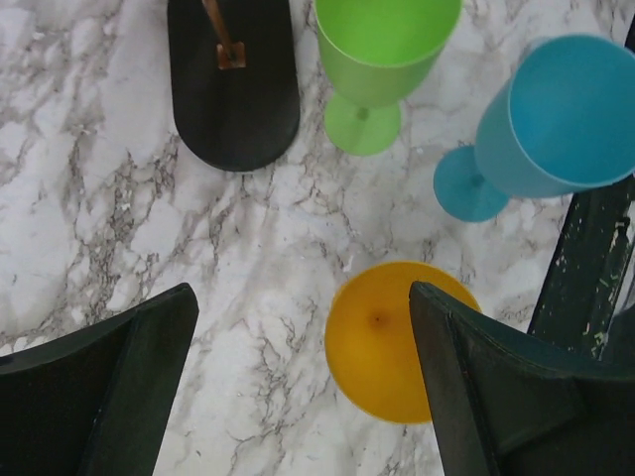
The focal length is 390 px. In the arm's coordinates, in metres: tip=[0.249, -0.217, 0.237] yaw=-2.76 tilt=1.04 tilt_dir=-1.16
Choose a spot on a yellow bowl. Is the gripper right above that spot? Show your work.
Yellow bowl: at (391, 381)
Spot straight below the gripper: (322, 300)
Error right in the image ≈ 0.045 m
Error up in the image ≈ -0.049 m
Image right, in the arm's axes = (cos(yaw), sin(yaw)) = (cos(-2.76), sin(-2.76)) = (-0.928, -0.372)
Image up, in the arm's axes = (-sin(yaw), cos(yaw)) = (0.372, -0.928)
Move = error right × image right + error up × image up = 0.045 × (-0.928, -0.372) + (-0.049) × (0.372, -0.928) = (-0.060, 0.029) m
New position = tip + move = (0.249, -0.217) + (-0.060, 0.029) = (0.189, -0.188) m
Length of the move = √((-0.060)² + 0.029²) = 0.067 m
Lined up (within 0.02 m)? 0.067 ≥ 0.02, so no
